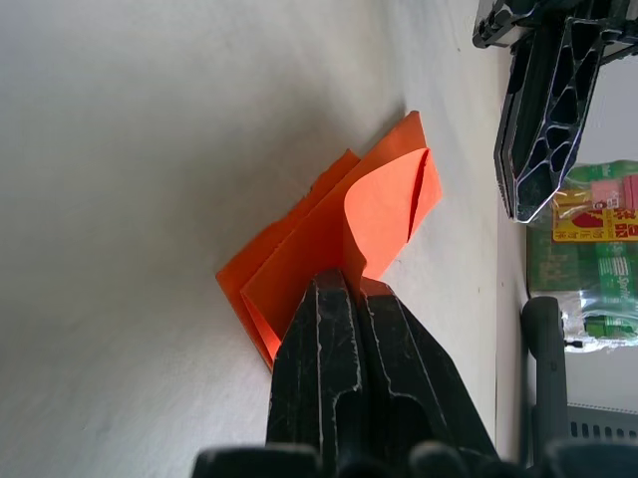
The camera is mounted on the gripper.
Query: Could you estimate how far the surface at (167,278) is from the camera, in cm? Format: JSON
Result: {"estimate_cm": 8.1}
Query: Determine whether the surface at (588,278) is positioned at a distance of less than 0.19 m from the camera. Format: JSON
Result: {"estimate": false}
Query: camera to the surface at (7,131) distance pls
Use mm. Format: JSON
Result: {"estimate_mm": 62}
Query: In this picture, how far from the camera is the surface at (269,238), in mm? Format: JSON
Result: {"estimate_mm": 102}
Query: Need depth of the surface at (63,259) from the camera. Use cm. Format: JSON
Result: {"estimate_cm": 6.7}
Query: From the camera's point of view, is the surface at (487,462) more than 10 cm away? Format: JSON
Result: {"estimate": false}
